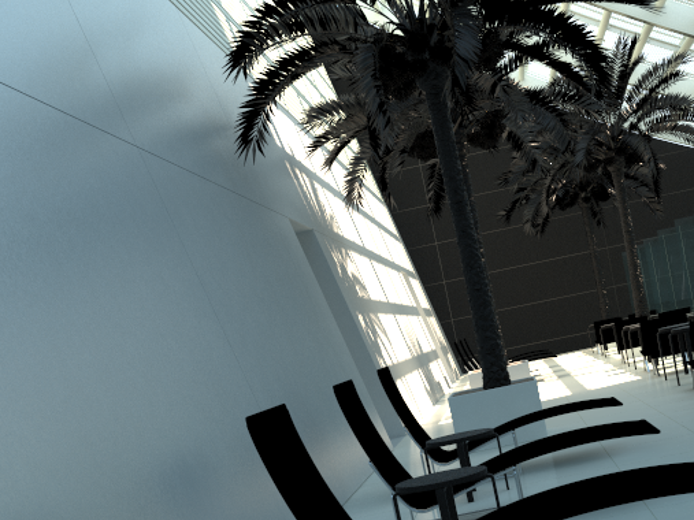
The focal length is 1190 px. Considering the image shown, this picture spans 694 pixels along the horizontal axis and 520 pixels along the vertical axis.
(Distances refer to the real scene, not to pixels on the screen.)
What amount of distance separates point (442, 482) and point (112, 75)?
485cm

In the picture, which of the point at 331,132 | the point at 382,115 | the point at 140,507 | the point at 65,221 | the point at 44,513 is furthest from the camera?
the point at 331,132

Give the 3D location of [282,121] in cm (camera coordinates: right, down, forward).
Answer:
(-102, -220, 2040)

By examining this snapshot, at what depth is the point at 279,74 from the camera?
13647 mm

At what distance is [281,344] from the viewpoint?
452 inches

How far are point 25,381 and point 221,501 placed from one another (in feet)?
7.12

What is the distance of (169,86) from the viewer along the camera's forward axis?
1209cm

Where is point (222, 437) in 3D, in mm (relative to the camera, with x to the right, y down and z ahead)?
(-834, 1183, 8011)

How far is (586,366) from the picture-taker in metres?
26.6

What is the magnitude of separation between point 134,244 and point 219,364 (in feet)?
3.79

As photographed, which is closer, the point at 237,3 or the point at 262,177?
the point at 262,177

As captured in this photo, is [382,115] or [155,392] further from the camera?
[382,115]

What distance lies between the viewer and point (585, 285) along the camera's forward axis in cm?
3766

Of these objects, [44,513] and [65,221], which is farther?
[65,221]

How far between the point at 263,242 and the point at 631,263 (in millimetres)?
14967

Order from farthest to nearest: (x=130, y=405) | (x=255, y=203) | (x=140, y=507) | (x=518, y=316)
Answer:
(x=518, y=316) > (x=255, y=203) > (x=130, y=405) > (x=140, y=507)

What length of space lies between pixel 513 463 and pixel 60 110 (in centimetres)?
367

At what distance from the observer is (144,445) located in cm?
649

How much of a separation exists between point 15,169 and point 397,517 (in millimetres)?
2841

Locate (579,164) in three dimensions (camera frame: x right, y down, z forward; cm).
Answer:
(510, -206, 2650)

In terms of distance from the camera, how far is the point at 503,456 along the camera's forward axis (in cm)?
834

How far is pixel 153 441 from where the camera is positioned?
21.9 feet

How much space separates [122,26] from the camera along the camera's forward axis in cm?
1129
